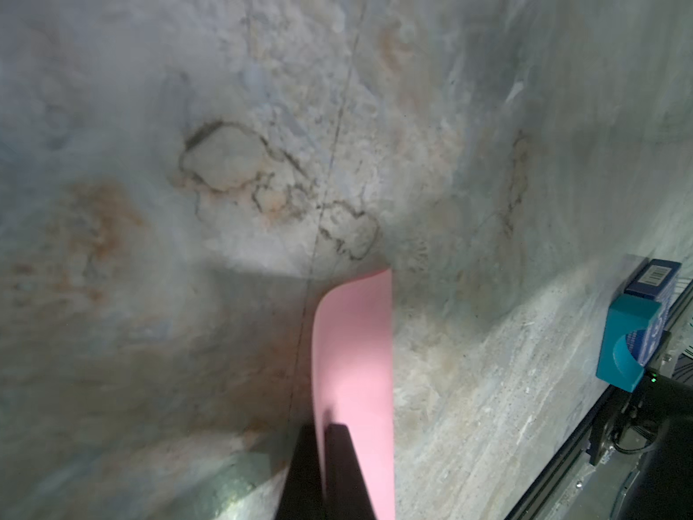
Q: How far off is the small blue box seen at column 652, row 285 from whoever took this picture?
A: 251mm
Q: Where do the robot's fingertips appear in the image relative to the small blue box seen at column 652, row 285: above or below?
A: Below
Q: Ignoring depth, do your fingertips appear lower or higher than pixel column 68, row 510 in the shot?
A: Higher
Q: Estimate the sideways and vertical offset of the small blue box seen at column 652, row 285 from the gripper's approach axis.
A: Right by 278mm / down by 35mm
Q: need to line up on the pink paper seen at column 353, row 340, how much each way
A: Right by 10mm / up by 25mm
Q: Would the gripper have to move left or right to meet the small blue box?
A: Right
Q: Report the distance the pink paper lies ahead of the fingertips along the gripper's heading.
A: 15mm
